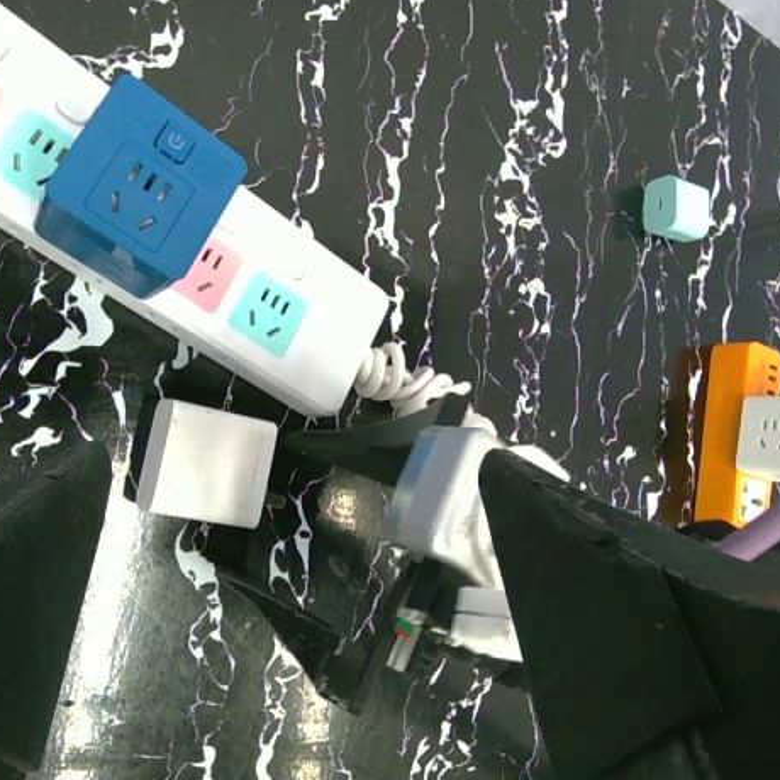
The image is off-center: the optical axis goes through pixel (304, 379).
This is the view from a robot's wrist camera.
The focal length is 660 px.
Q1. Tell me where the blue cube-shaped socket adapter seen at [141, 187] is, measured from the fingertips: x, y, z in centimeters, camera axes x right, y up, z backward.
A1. (-5.9, 9.1, -9.7)

